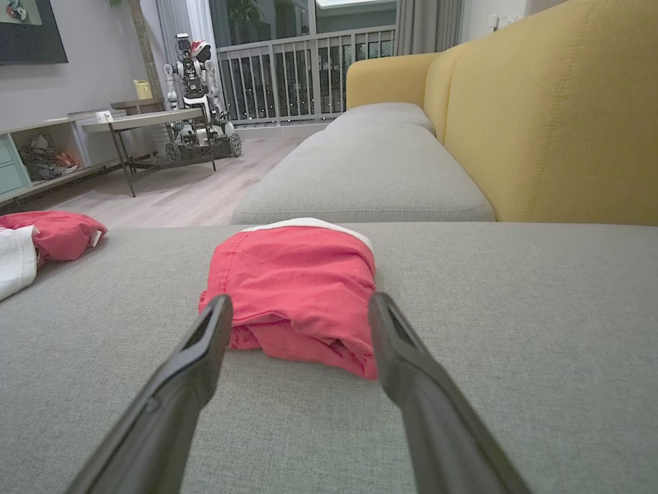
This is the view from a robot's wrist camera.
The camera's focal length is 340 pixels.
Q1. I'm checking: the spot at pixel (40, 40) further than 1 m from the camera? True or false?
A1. true

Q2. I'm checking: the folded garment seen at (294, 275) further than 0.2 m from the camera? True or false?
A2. true

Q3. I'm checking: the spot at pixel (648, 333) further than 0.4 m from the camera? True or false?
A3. false

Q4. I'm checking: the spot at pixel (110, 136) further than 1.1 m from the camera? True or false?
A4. true

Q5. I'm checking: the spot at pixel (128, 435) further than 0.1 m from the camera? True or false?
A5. false

